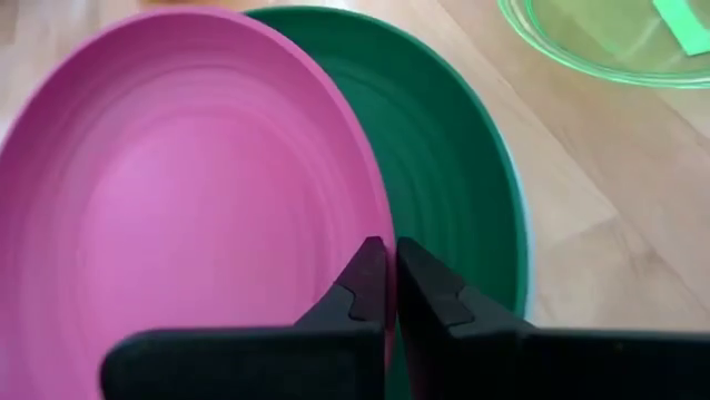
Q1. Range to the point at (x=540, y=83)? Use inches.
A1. Approx. 6.9 in.

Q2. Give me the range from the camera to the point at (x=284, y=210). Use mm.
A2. Approx. 135 mm.

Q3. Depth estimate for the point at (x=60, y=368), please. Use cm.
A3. Approx. 15.1 cm.

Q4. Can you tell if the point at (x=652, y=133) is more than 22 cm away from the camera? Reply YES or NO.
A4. NO.

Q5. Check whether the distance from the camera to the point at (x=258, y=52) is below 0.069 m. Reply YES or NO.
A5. NO.

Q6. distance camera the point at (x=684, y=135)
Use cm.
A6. Approx. 14.8 cm.

